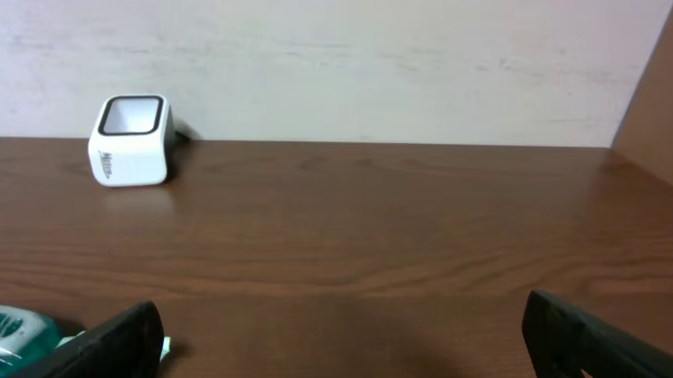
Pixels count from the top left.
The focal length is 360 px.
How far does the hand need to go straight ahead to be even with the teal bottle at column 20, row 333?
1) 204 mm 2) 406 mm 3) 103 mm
3

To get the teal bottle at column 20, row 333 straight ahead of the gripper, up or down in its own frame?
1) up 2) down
2

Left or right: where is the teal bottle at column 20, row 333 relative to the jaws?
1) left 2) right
1

